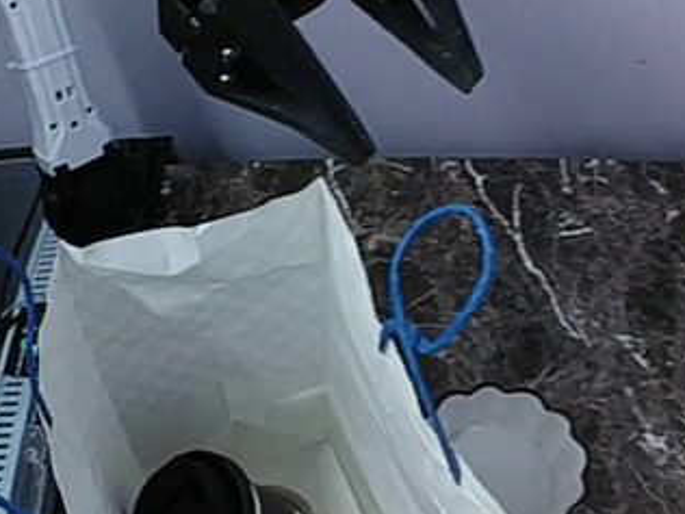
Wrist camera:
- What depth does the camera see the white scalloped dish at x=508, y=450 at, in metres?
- Around 0.577m.
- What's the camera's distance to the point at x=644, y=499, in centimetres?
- Around 55.4cm.
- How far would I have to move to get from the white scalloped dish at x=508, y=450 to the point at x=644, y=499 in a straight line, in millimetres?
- Around 125mm.
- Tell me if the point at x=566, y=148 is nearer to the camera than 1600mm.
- Yep.
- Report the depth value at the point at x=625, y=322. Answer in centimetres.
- Around 69.2cm.
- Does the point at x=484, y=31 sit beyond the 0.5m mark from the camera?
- Yep.
